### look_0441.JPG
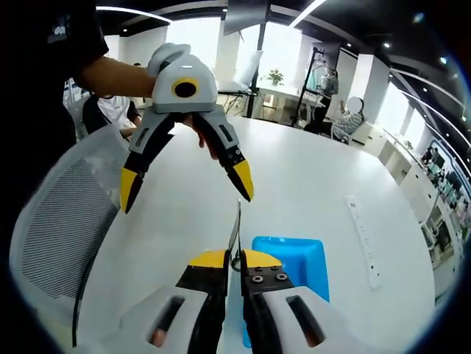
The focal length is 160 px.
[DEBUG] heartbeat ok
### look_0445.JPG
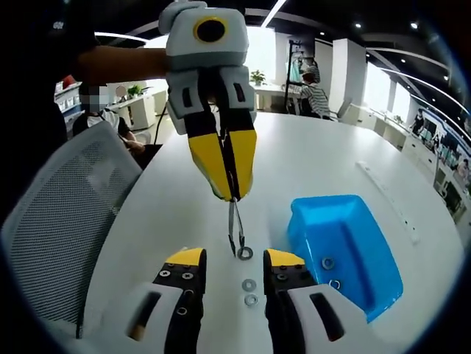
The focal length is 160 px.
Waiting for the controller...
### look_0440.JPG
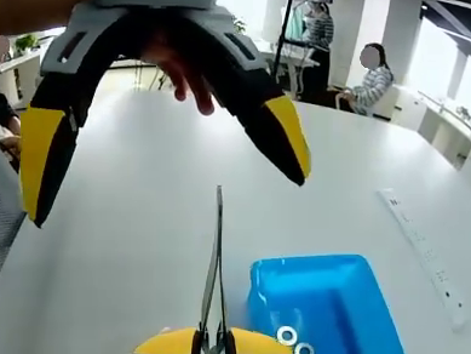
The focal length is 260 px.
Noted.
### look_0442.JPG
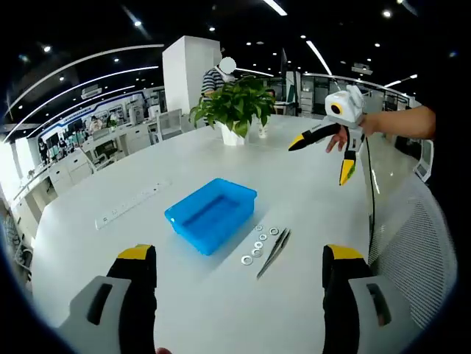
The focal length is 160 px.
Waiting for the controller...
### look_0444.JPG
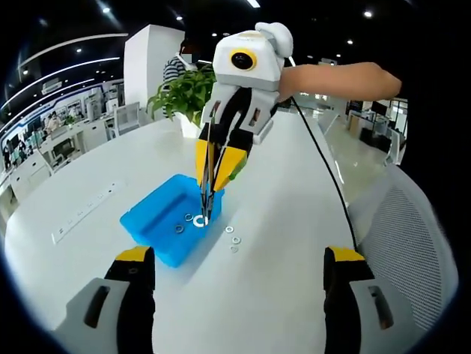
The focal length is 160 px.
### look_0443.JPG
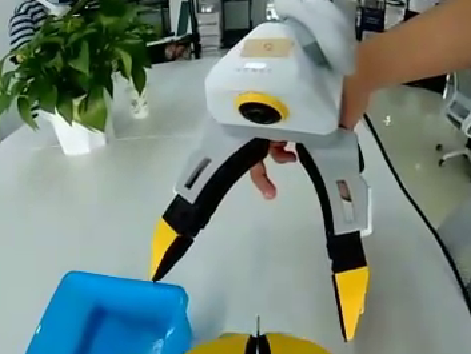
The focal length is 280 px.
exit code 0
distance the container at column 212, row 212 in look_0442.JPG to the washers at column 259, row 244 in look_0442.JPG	0.136 m
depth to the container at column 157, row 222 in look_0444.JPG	0.269 m
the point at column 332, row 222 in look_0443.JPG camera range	0.161 m
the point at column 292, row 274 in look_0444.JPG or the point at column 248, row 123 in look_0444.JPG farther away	the point at column 292, row 274 in look_0444.JPG
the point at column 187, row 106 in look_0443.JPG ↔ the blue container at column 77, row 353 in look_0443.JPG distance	0.667 m
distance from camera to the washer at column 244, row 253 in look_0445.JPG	0.178 m
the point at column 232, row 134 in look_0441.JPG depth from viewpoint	0.194 m
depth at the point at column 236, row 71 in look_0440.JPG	0.138 m
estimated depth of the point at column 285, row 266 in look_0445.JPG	0.082 m
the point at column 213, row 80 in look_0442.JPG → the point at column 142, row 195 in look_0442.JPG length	1.330 m
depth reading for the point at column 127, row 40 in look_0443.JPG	0.453 m
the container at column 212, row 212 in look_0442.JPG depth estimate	0.350 m
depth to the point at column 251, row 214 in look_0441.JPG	0.313 m
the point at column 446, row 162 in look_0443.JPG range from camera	1.966 m
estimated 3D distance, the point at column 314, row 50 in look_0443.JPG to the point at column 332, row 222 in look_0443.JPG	0.100 m
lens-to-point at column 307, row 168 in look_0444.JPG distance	0.481 m
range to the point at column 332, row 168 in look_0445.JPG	0.330 m
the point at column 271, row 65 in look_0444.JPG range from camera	0.126 m
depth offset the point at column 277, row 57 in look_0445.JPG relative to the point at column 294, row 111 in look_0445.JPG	0.685 m
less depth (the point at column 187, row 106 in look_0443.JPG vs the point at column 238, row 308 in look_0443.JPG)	the point at column 238, row 308 in look_0443.JPG
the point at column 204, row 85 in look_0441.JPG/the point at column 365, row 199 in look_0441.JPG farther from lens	the point at column 365, row 199 in look_0441.JPG
